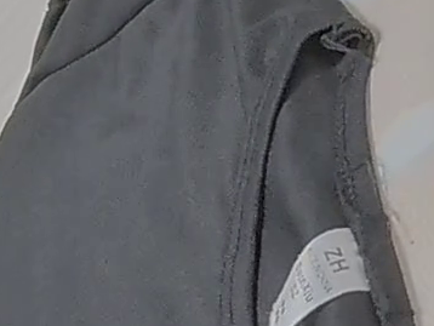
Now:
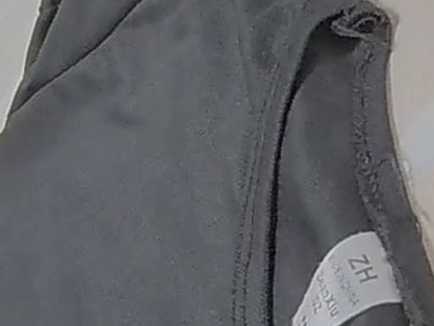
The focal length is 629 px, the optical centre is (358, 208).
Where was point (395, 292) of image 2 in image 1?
[365, 282]
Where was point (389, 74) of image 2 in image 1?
[369, 86]
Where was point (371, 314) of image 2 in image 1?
[342, 301]
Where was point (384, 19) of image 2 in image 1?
[368, 36]
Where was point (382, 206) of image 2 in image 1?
[357, 205]
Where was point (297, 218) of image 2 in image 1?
[281, 215]
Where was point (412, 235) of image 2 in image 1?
[383, 232]
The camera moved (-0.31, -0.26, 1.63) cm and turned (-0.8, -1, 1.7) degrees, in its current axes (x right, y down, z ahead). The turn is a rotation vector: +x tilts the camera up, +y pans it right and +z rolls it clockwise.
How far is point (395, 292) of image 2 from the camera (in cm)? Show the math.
In image 1: (365, 282)
Lens distortion: small
Corrected for the turn = (365, 282) rotated by (0.8, 1, -1.7) degrees = (378, 273)
Shift in y = 273 - 292 = -19 px
Pixels from centre = 273 - 208 = 65 px
Depth = (focal length * move down - pixels from centre * move ahead) / shift = (629 * (-0.26) - 65 * 1.63) / (-19) = (-163.54 - 105.95) / (-19) = -269.49 / (-19) = 14.2 cm
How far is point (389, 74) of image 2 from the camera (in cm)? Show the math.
In image 1: (369, 86)
Lens distortion: small
Corrected for the turn = (369, 86) rotated by (0.8, 1, -1.7) degrees = (376, 76)
Shift in x = 376 - 389 = -13 px
Pixels from centre = 376 - 358 = 18 px
Depth = (focal length * move right - pixels from centre * move ahead) / shift = (629 * (-0.31) - 18 * 1.63) / (-13) = (-194.99 - 29.34) / (-13) = -224.33 / (-13) = 17.3 cm
